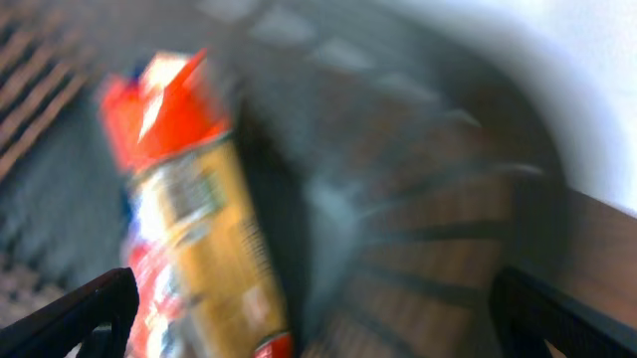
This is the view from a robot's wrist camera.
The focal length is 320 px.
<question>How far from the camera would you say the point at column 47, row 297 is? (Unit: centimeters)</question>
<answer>roughly 33.4 centimeters</answer>
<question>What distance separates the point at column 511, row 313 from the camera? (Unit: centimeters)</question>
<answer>roughly 7.9 centimeters</answer>
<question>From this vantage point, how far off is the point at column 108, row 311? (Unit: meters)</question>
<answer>roughly 0.078 meters</answer>
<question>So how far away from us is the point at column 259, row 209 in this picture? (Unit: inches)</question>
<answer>roughly 15.2 inches</answer>
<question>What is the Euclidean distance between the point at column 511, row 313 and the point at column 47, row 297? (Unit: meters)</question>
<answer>roughly 0.425 meters</answer>
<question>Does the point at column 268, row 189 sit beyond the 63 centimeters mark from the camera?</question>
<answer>no</answer>
